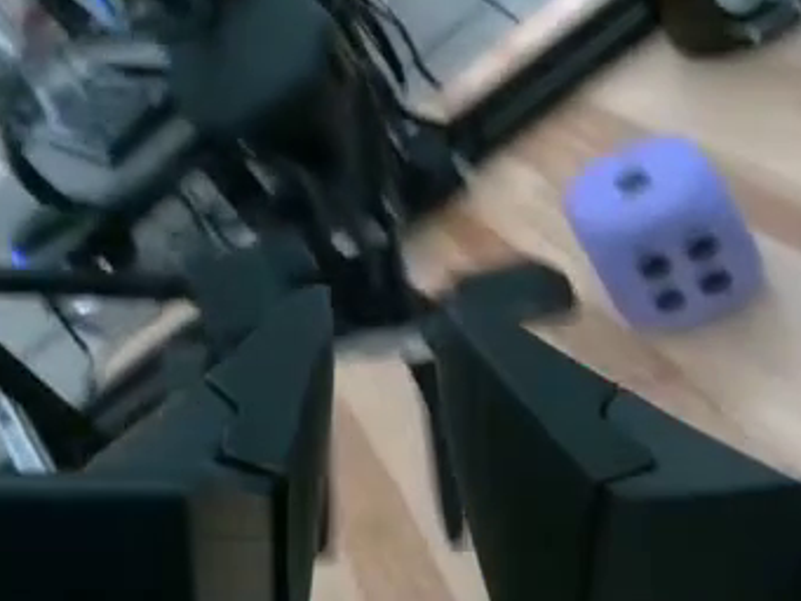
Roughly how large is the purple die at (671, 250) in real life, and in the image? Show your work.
Actual size ≈ 10.5 cm
Endpoints: (621, 150), (707, 323)
Size in pixels = √((707 − 621)² + (323 − 150)²) = 193 px
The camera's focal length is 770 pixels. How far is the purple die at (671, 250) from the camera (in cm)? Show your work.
Distance from the camera = focal length × actual size / size in pixels = 770 × 10.5 / 193 = 41.9 cm
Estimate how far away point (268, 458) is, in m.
0.061
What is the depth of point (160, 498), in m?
0.034
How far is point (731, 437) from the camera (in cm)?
36.8
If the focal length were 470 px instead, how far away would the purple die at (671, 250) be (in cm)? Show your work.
Distance from the camera = focal length × actual size / size in pixels = 470 × 10.5 / 193 = 25.6 cm
